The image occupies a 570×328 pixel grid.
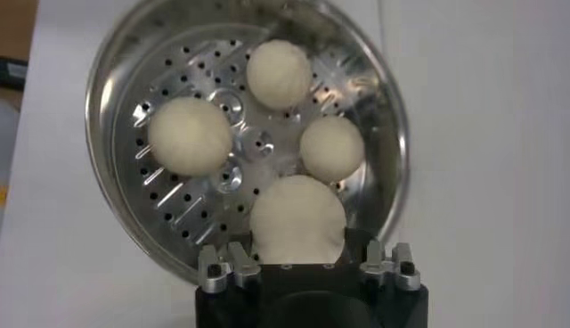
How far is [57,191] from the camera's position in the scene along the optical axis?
1.199ft

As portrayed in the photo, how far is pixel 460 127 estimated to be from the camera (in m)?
0.477

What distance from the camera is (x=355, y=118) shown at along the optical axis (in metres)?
0.359

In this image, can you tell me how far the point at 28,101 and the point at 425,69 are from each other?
2.033 ft

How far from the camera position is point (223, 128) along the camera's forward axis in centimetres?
27.5

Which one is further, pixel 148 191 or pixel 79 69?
pixel 79 69

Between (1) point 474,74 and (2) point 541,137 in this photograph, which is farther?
(1) point 474,74

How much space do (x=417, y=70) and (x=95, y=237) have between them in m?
0.594

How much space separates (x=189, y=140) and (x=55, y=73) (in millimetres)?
285

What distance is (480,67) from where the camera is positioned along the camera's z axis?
1.477 ft

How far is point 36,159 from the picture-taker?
36.4 centimetres

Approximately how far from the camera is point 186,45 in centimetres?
31.3

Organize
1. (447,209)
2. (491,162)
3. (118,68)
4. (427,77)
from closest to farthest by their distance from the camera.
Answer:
(118,68)
(491,162)
(447,209)
(427,77)

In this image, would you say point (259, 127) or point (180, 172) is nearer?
point (180, 172)

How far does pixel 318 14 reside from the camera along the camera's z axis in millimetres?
312

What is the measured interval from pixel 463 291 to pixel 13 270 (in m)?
0.594

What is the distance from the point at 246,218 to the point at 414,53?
0.478m

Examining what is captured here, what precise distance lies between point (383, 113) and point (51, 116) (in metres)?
0.422

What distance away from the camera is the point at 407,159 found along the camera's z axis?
31.2 centimetres

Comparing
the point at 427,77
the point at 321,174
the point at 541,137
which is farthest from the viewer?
the point at 427,77

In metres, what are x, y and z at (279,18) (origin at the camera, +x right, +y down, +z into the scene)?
(-0.009, -0.171, 0.330)

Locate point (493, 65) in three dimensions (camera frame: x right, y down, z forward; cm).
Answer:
(30.8, -15.5, 43.2)

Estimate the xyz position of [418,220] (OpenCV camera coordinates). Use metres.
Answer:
(0.235, 0.091, 0.525)
